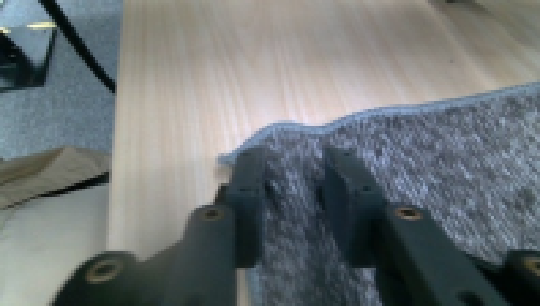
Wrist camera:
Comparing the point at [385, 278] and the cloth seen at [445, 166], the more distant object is the cloth seen at [445, 166].
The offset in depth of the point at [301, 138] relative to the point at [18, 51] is -964 mm.
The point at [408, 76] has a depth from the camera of 145 mm.
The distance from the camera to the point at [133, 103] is 140 mm.
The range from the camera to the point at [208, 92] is 142 mm.
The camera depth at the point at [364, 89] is 141 mm.
